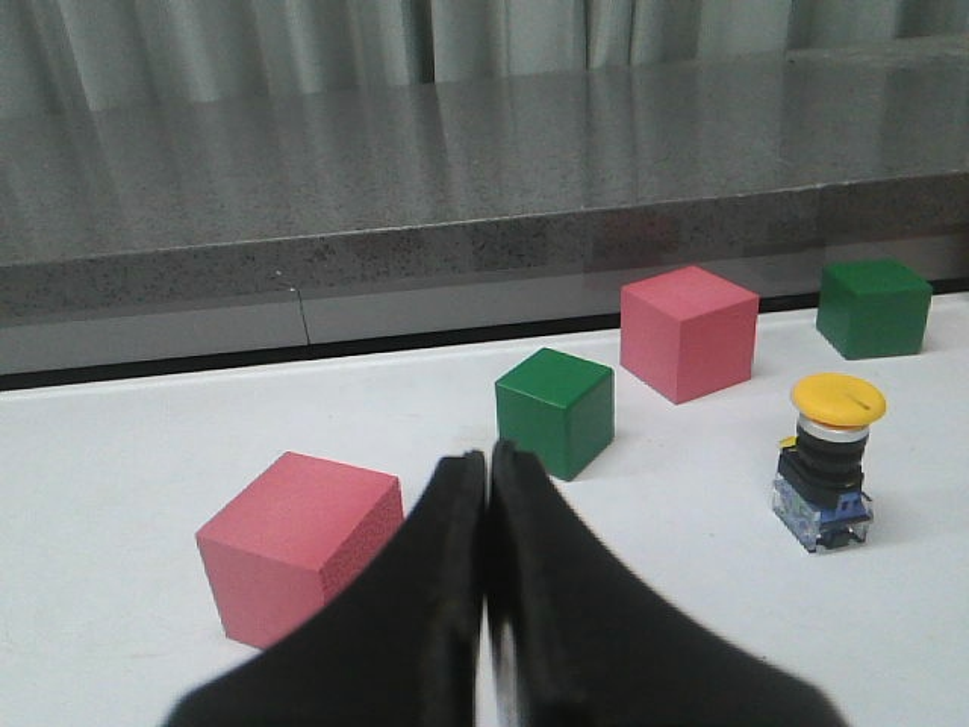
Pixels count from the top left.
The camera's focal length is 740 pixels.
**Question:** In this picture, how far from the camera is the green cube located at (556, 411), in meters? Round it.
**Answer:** Approximately 0.39 m.

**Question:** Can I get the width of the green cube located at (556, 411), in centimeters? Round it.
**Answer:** The green cube located at (556, 411): about 7 cm.

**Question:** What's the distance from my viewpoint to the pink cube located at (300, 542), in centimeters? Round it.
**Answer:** Its depth is about 30 cm.

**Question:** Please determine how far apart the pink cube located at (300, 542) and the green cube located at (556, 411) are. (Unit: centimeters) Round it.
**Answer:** Roughly 15 cm.

